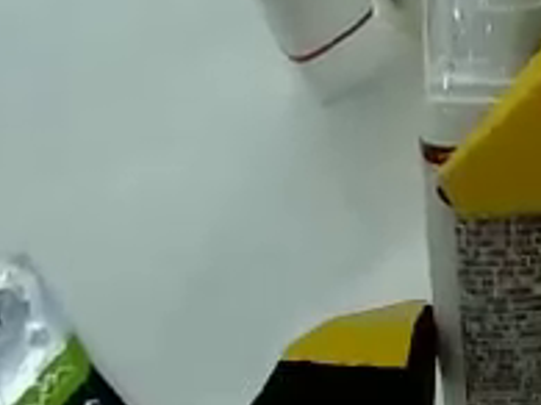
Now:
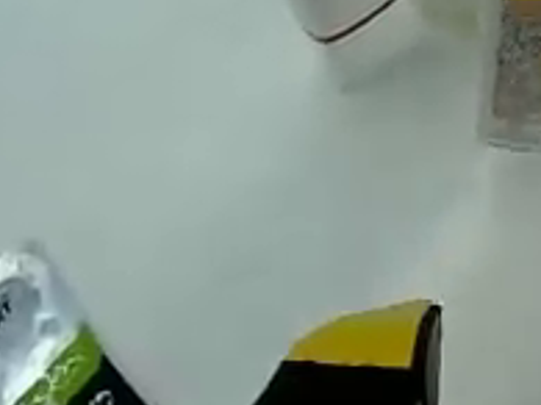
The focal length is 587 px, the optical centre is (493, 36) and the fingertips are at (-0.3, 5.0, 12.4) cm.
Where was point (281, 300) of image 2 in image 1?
[261, 311]
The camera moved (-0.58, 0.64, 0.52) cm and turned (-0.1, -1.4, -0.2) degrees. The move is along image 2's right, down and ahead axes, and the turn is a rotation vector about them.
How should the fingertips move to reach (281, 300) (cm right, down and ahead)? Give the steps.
Same point in image 1: (261, 311)
Lens distortion: too large to triangulate
Estimated depth ≈ 17.8 cm
Right of the camera ≈ -7.3 cm
Down from the camera ≈ 9.1 cm
Offset = (right, down, depth) − fingertips = (-7.3, 9.1, 17.8) − (-0.3, 5.0, 12.4) = (-7.0, 4.1, 5.4) cm
Between the fingers? no
